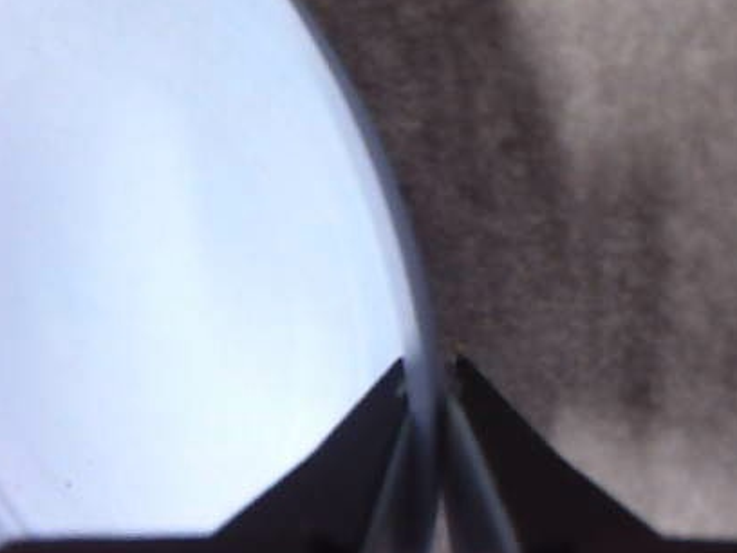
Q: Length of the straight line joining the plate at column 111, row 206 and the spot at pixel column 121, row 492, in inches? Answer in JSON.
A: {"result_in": 2.5}
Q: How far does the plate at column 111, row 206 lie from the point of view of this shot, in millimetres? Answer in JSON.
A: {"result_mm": 177}
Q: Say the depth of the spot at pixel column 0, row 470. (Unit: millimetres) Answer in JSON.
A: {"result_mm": 210}
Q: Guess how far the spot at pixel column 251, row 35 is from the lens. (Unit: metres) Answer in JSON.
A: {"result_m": 0.140}
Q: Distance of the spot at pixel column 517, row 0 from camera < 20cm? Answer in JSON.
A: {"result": true}
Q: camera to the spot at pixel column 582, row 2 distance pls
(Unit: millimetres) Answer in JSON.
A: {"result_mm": 119}
